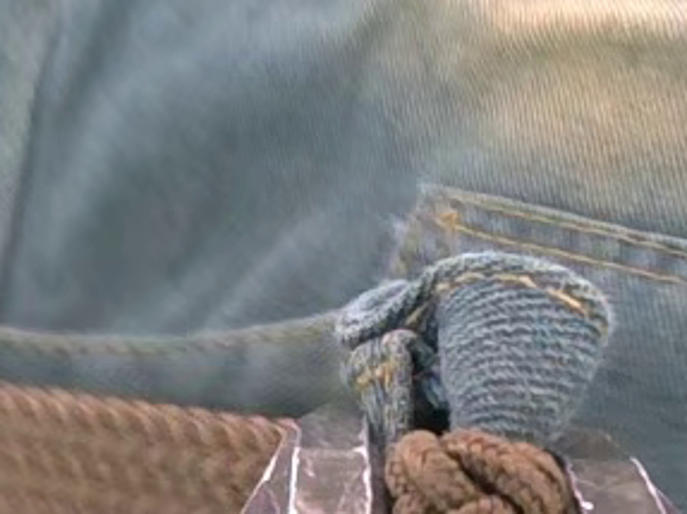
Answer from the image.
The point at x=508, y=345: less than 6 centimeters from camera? No.
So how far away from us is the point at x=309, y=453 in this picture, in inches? 3 inches.
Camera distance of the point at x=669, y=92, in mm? 157 millimeters.
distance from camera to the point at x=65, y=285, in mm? 183 millimeters.
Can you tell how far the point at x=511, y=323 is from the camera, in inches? 3 inches.
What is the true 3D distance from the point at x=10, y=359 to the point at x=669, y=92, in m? 0.13 meters.
